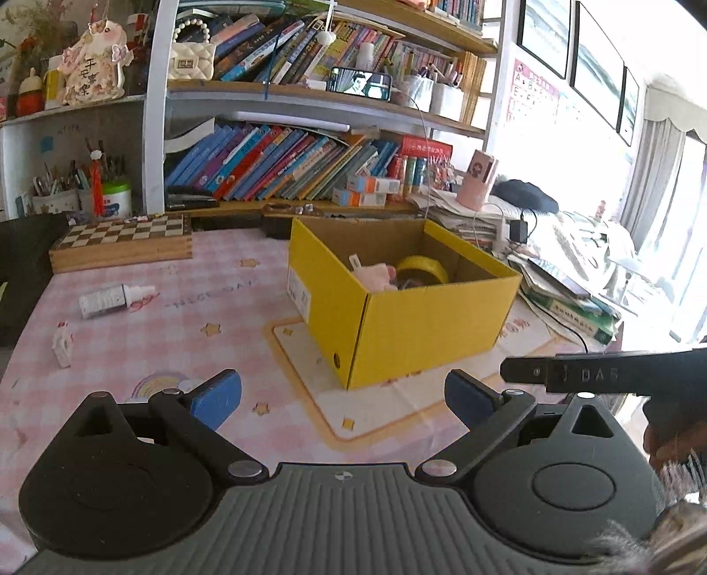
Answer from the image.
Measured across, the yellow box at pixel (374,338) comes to 0.286 m.
